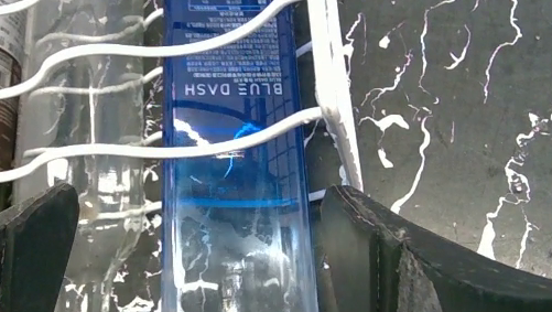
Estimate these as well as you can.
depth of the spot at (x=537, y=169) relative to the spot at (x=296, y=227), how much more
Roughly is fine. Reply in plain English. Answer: Around 48 mm, I think.
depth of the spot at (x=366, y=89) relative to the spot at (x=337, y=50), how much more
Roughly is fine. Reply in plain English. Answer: Around 131 mm, I think.
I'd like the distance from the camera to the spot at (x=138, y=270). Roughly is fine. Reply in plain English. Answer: About 264 mm.
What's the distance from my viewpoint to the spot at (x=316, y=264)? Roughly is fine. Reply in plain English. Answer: I'd say 247 mm.
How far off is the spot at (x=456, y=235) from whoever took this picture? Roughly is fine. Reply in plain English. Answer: The depth is 240 mm.
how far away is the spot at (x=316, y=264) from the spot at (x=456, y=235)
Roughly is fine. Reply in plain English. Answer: The distance is about 68 mm.
